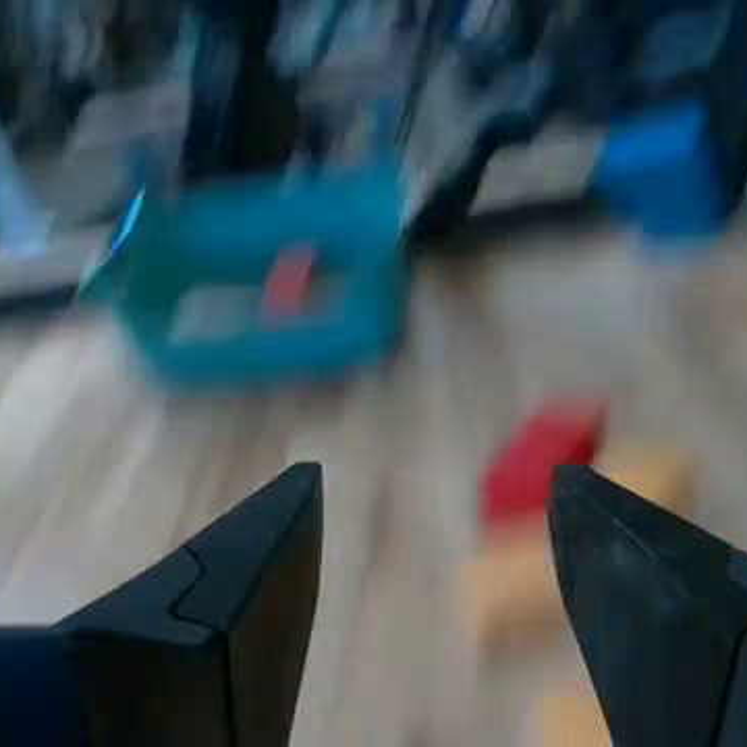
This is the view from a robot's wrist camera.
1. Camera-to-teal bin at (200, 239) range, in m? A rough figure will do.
About 0.50 metres from the camera.
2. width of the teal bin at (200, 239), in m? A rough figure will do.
I'd estimate 0.18 metres.
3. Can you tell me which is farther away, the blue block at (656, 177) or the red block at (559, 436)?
The farther one is the red block.
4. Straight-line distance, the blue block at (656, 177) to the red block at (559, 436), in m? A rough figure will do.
I get 0.11 metres.
